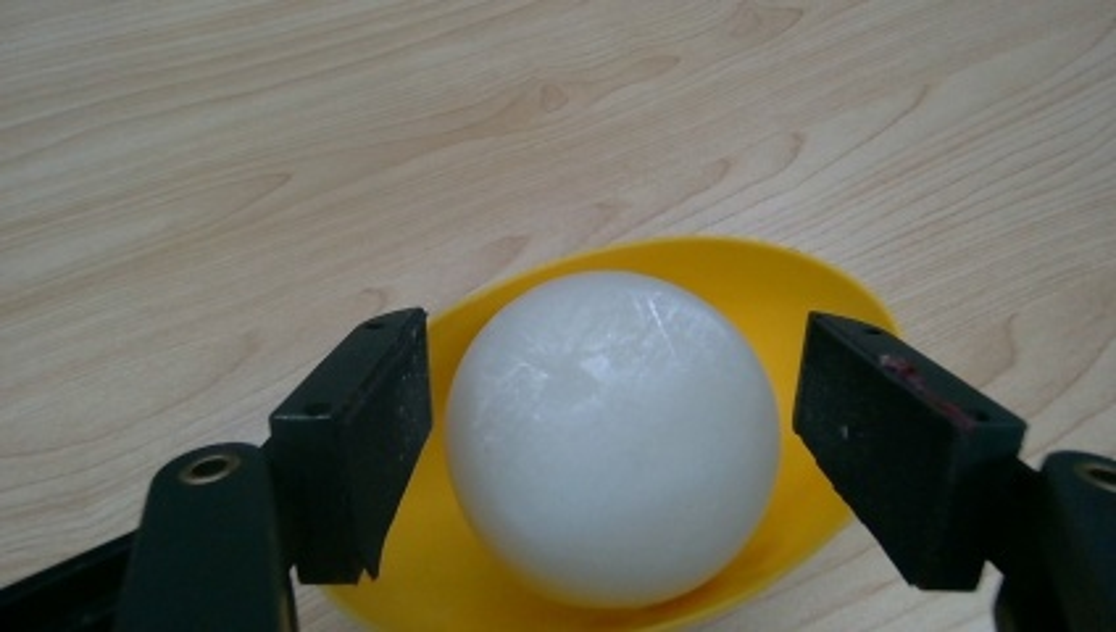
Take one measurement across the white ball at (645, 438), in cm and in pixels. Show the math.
True span ≈ 6.1 cm
Edges: (448, 438), (777, 438)
Span in the image = 777 − 448 = 329 px
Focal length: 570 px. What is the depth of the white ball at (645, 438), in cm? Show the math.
Depth = focal length × true span ÷ span in the image = 570 × 6.1 ÷ 329 = 10.6 cm
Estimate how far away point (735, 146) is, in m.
0.22
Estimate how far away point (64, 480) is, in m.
0.16
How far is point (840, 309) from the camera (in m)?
0.13
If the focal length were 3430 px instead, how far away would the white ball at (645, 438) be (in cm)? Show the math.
Depth = focal length × true span ÷ span in the image = 3430 × 6.1 ÷ 329 = 63.6 cm
